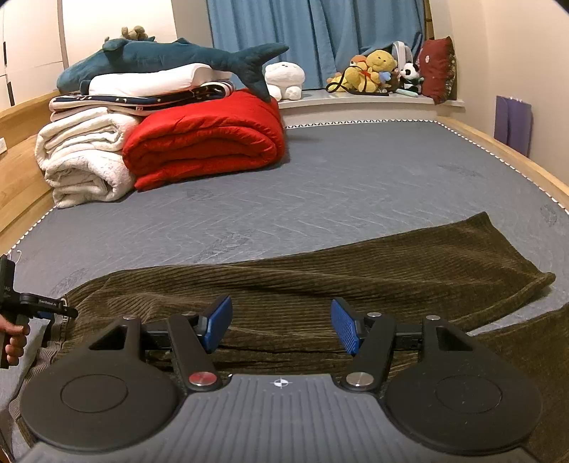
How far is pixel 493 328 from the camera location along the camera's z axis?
0.278 meters

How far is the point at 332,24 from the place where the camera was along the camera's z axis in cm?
146.9

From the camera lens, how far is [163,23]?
96.0cm

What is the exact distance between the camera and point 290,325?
0.346 metres

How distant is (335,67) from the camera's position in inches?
64.12

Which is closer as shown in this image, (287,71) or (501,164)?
(501,164)

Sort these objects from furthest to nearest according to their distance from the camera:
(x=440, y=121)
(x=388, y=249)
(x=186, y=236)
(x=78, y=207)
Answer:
(x=440, y=121) > (x=78, y=207) > (x=186, y=236) > (x=388, y=249)

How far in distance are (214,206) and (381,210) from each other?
1.408 ft

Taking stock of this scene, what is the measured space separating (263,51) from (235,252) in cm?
73.1

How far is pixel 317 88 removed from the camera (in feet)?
5.630

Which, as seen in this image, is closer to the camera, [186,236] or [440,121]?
[186,236]

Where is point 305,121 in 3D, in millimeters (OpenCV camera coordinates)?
(122, -611, 1301)

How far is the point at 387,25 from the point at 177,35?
1516mm

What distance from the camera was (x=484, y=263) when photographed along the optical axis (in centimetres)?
35.1

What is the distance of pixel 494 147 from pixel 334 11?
59.98 inches

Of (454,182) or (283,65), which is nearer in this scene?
(454,182)

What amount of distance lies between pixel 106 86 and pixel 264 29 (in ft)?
4.287

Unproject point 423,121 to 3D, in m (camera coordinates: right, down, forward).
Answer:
(0.781, -0.648, 1.230)

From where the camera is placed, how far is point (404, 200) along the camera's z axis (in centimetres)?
59.3

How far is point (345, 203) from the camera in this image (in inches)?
24.27

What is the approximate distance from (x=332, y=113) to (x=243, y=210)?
921 millimetres

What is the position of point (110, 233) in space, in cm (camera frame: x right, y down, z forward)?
(-51.8, -1.7, 68.6)

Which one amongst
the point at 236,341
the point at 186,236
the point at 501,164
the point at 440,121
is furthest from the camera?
the point at 440,121
